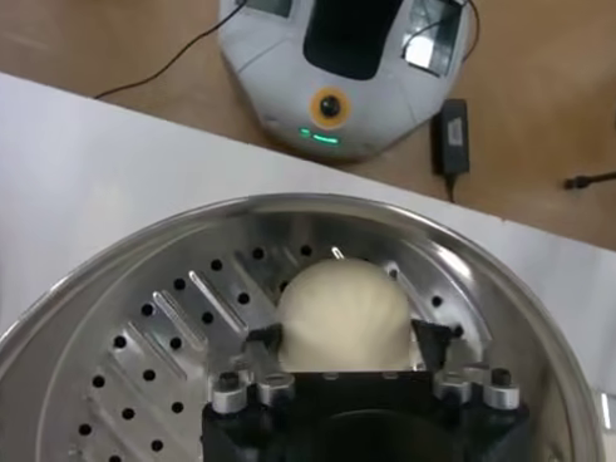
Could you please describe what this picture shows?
A black gripper is around a pale, rounded object that looks like a bun over a shiny perforated metal steamer tray, with a light grey device and some cables on a brown surface beyond.
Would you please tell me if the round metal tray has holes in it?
Yes, the round metal tray has holes in it.
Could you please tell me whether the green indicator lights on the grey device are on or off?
The green indicator lights are on.
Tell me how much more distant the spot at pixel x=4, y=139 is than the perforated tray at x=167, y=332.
Around 5.0 inches deeper.
